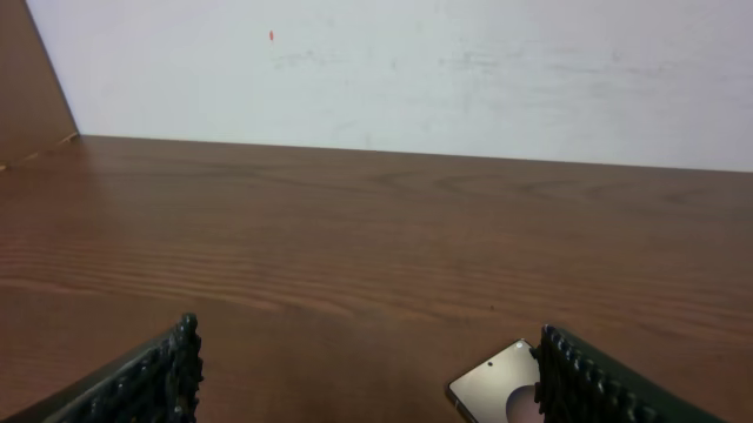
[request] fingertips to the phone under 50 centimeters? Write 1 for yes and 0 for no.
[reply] 1
